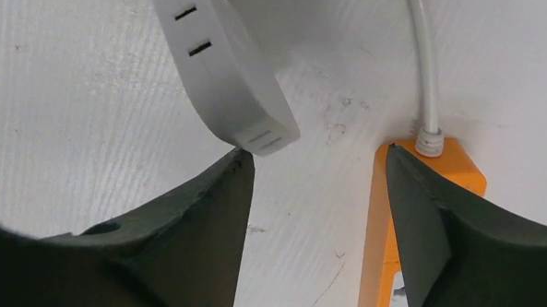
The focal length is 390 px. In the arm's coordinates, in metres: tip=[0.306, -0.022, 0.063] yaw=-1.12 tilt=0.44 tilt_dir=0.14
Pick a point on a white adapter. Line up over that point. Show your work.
White adapter: at (230, 82)
Going straight down, the gripper lands at: (305, 94)
Offset right in the picture ~ -0.028 m
Offset up in the picture ~ 0.039 m
Picture right, in the arm's axes = (cos(yaw), sin(yaw)) = (cos(-1.12), sin(-1.12)) = (0.436, -0.900)
Picture up, in the arm's axes = (-sin(yaw), cos(yaw)) = (0.900, 0.436)
Move = offset right * picture right + offset up * picture up = -0.028 * (0.436, -0.900) + 0.039 * (0.900, 0.436) = (0.023, 0.042) m
Goal = tip + move = (0.306, -0.022) + (0.023, 0.042) = (0.329, 0.020) m
Distance to move = sqrt(0.023**2 + 0.042**2) = 0.048 m
Lined up already (within 0.02 m)? 0.048 >= 0.02, so no
